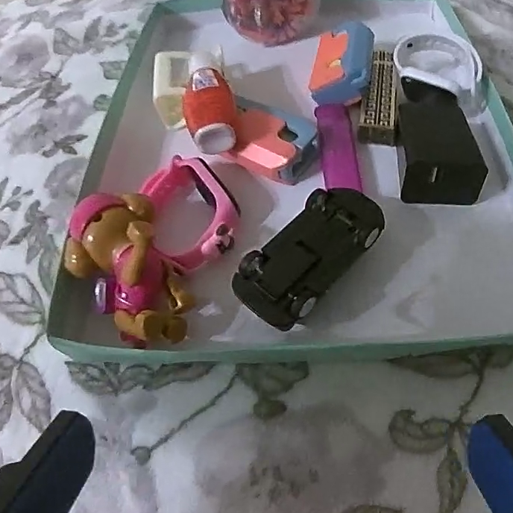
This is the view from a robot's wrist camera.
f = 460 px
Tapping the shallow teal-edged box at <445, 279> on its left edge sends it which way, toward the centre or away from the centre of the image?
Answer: away from the centre
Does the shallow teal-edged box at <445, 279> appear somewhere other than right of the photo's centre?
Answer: no
